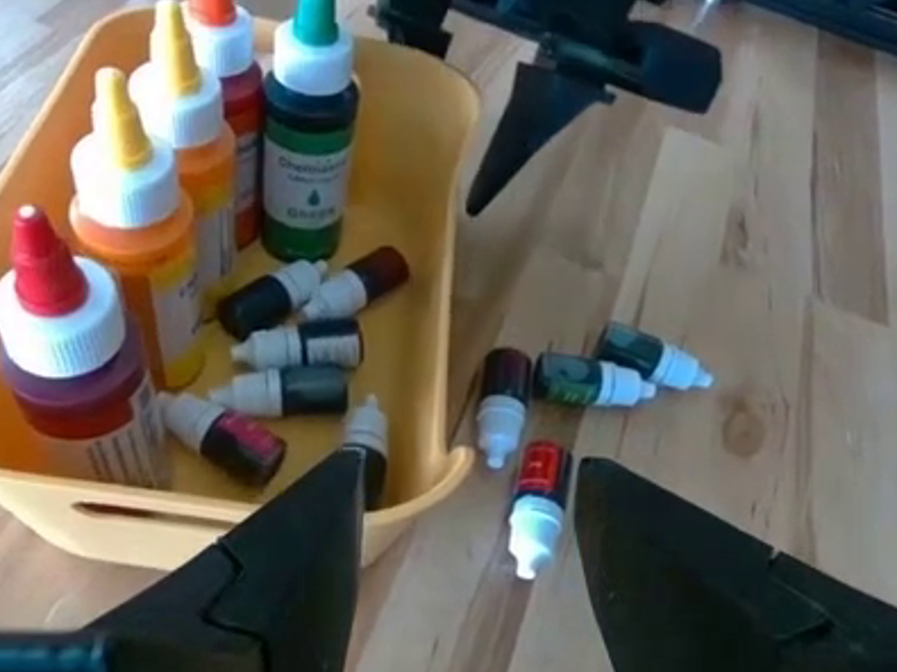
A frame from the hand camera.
Q1. Picture this frame reflected across its vertical center line. On which side of the tiny vial near (378, 271), right or left, does the white cap near (64, 346) land?
A1. Right

Q2. If the arm adds an item to the left end of the row formed by the white cap near (64, 346) and the dark white-capped vial near (266, 300), which one does it go next to, the white cap near (64, 346) or the dark white-capped vial near (266, 300)?
A2. The white cap

Q3. If the true camera distance of the tiny vial near (378, 271) were mistakenly recorded as the distance of the white cap near (64, 346), would the recorded value for the white cap near (64, 346) be too low or too high?
A3. Too high

